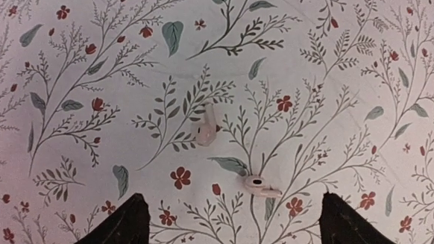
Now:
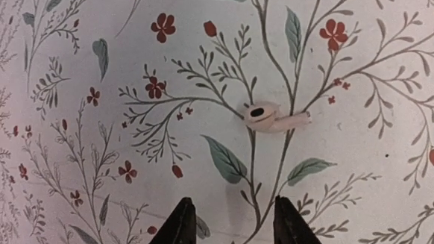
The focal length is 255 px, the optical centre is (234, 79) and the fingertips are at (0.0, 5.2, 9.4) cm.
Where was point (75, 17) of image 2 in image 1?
[96, 134]
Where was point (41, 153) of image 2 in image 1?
[38, 230]
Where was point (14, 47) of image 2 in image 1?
[16, 120]
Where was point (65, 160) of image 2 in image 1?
out of view
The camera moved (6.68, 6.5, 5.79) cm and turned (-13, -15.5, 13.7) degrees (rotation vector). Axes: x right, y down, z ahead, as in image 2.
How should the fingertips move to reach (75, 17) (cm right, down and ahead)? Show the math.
Match in image 1: (96, 134)
Lens distortion: too large to triangulate
Depth ≈ 16.0 cm
Right of the camera ≈ -11.7 cm
Down from the camera ≈ -4.6 cm
From the fingertips = (right, down, depth) − fingertips = (-11.7, -4.6, 16.0) − (0.0, 5.2, 9.4) = (-11.7, -9.8, 6.6) cm
Would the fingertips close on that exact spot? no
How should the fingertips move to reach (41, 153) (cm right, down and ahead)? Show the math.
Match in image 1: (38, 230)
Lens distortion: large, but it has little effect on this depth
Corrected for the turn = (38, 230) rotated by (13, 15.5, -13.7) degrees = (168, 172)
Disparity in x = 168 − 41 = 127 px
Pixels from centre = 168 − 234 = -66 px
Depth = (focal length × move right − pixels from centre × move ahead) / disparity = (255 × 6.68 − (-66) × 5.79) / 127 = (1703.4 − (-382.14)) / 127 = 2085.54 / 127 = 16.4 cm
Right of the camera ≈ -16.1 cm
Down from the camera ≈ 6.2 cm
From the fingertips = (right, down, depth) − fingertips = (-16.1, 6.2, 16.4) − (0.0, 5.2, 9.4) = (-16.1, 1.0, 7.0) cm
Would the fingertips close on that exact spot? no
